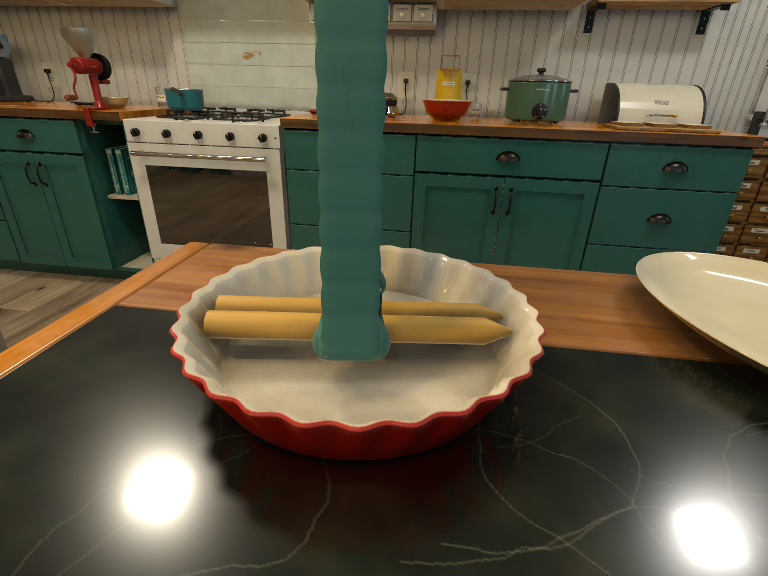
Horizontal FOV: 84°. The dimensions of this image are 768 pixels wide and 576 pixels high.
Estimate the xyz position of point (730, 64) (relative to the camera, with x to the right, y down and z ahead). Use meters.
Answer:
(1.703, -1.099, 2.087)

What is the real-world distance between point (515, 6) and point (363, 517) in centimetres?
241.3

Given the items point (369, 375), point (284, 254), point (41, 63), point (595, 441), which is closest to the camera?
point (595, 441)

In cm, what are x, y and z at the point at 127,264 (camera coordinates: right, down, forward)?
(-145.6, -13.3, 241.0)

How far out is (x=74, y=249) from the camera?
233.5cm

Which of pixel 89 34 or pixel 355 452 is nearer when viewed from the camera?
pixel 355 452

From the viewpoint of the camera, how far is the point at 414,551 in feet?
0.630

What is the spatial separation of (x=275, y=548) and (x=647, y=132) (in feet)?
6.593

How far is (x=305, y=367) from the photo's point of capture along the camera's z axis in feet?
0.996

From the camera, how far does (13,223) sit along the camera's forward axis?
230.8 centimetres

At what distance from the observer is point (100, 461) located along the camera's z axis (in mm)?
233

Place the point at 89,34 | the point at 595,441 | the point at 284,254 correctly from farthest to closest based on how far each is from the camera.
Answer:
the point at 89,34, the point at 284,254, the point at 595,441

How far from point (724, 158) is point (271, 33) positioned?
2238mm

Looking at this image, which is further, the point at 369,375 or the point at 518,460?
the point at 369,375

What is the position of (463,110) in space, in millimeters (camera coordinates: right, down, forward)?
(355, -792, 1893)

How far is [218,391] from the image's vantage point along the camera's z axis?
221 millimetres

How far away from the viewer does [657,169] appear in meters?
1.763

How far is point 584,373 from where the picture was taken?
0.318 metres

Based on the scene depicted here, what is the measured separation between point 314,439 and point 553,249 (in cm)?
195.9

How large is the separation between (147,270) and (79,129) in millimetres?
2132

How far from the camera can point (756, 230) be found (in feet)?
6.708

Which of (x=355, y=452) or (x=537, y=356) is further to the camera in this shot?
(x=537, y=356)

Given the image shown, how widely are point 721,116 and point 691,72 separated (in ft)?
0.935
